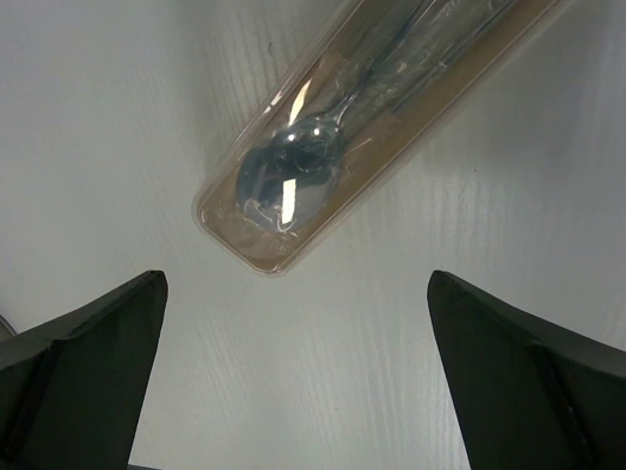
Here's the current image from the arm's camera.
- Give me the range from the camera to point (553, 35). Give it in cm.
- Approximately 15.2 centimetres.
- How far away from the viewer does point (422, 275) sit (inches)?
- Around 8.3 inches.
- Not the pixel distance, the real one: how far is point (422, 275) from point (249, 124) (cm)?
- It comes to 10.1 centimetres.
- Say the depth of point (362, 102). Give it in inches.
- The camera is 6.5 inches from point (362, 102).
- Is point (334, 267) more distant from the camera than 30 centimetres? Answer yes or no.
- No.
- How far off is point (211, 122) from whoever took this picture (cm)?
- Looks like 19.5 centimetres.
